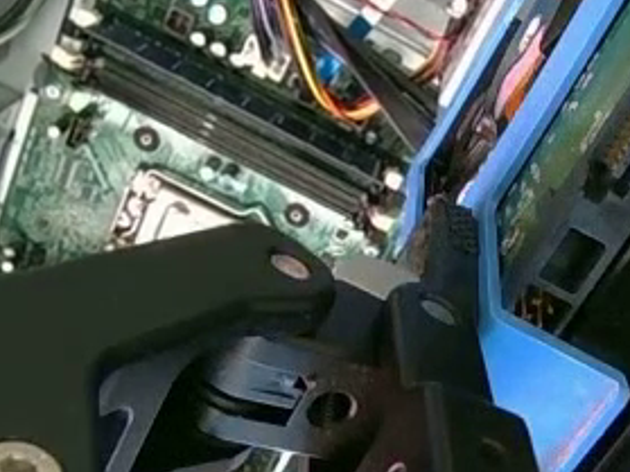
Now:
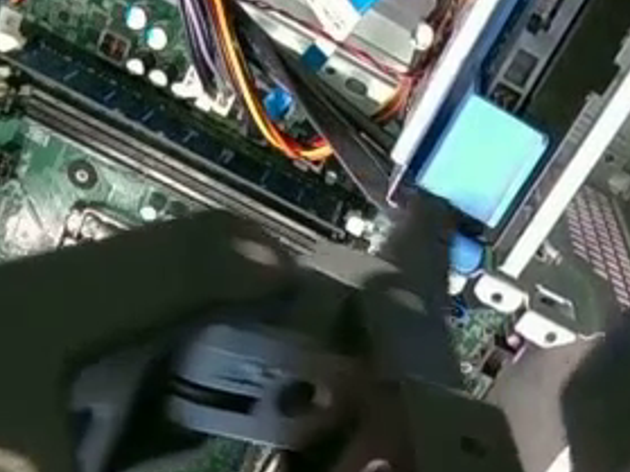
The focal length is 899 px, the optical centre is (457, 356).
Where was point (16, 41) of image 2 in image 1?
[95, 17]
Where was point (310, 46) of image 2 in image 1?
[356, 17]
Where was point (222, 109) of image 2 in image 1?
[276, 75]
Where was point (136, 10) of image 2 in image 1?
out of view
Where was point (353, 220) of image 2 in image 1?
[391, 175]
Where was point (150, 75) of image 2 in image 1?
[210, 47]
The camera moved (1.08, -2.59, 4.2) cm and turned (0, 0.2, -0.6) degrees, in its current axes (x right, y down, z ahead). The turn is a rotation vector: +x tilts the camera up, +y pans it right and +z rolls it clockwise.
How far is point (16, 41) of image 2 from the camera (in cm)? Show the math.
Match in image 1: (95, 17)
Lens distortion: small
Without the rotation = (95, 17) rotated by (0, -0.2, 0.6) degrees = (95, 13)
Shift in x = 95 − 16 = 79 px
Pixels from centre = 95 − 457 = -362 px
Depth = (focal length × move right − pixels from centre × move ahead) ÷ shift = (899 × 1.08 − (-362) × 4.2) ÷ 79 = (970.92 − (-1520.4)) ÷ 79 = 2491.32 ÷ 79 = 31.5 cm
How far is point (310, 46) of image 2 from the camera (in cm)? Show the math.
Match in image 1: (356, 17)
Lens distortion: small
Without the rotation = (356, 17) rotated by (0, -0.2, 0.6) degrees = (356, 16)
Shift in x = 356 − 310 = 46 px
Pixels from centre = 356 − 457 = -101 px
Depth = (focal length × move right − pixels from centre × move ahead) ÷ shift = (899 × 1.08 − (-101) × 4.2) ÷ 46 = (970.92 − (-424.2)) ÷ 46 = 1395.12 ÷ 46 = 30.3 cm
